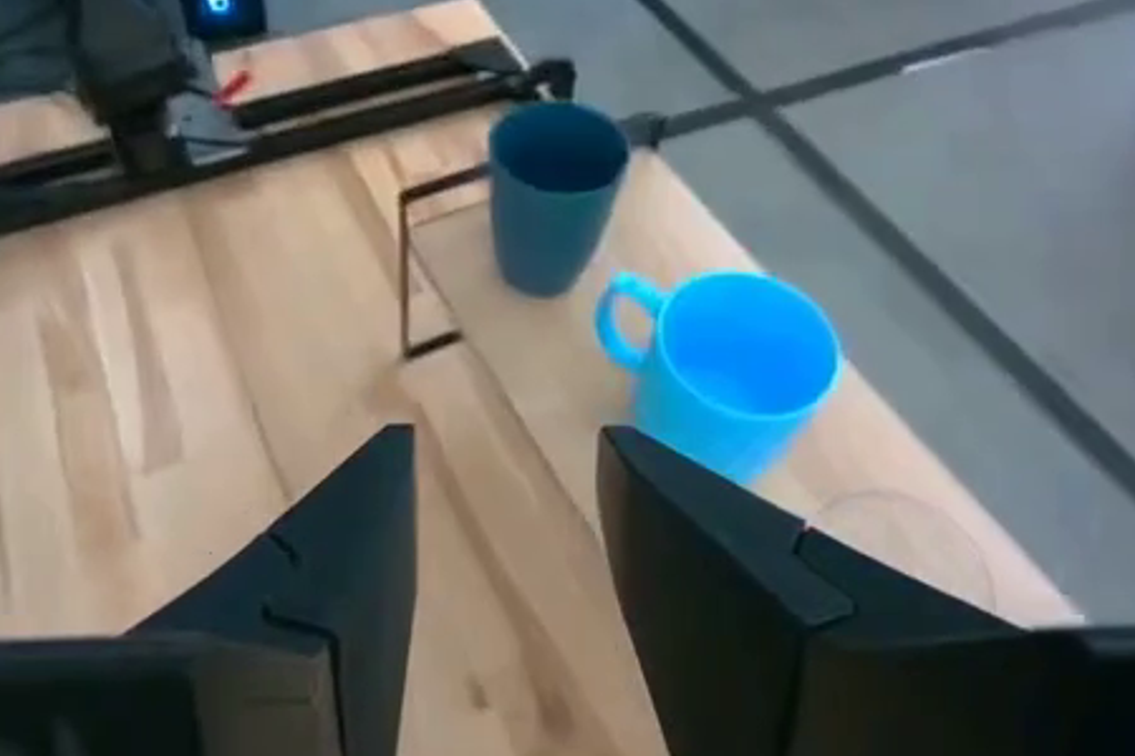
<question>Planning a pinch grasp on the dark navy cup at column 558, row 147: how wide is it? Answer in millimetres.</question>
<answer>66 millimetres</answer>
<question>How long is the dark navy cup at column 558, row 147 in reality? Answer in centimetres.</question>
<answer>11.2 centimetres</answer>
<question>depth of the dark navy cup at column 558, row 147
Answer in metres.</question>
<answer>0.494 metres</answer>
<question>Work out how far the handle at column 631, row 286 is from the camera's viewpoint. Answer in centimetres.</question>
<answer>42.1 centimetres</answer>
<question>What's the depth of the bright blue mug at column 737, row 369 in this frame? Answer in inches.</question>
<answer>17.1 inches</answer>
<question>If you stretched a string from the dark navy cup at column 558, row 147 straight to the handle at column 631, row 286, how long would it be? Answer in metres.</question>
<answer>0.116 metres</answer>
